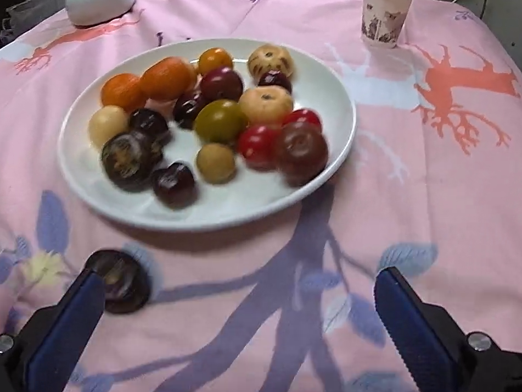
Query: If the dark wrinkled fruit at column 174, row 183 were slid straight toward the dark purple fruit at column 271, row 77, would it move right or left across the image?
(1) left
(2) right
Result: 2
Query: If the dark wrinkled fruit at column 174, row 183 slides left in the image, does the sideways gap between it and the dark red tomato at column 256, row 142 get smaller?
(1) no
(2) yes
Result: 1
